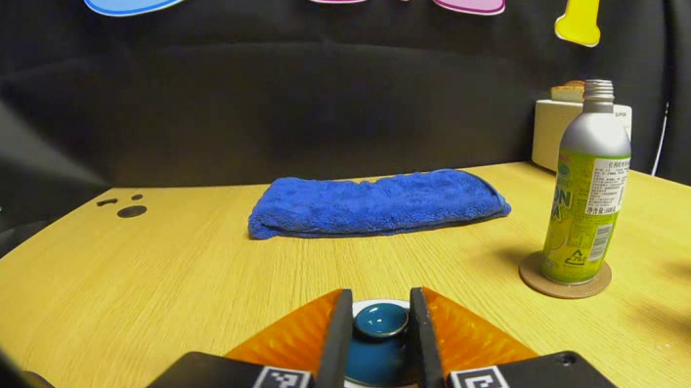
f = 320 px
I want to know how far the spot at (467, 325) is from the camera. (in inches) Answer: 4.2 in.
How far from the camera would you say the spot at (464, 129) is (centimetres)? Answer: 52.0 cm.
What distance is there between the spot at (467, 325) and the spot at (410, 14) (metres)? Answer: 0.482 m.
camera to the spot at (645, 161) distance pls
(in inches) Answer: 23.0 in.
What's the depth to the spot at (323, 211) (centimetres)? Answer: 35.8 cm.
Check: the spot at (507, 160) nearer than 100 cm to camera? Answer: Yep.
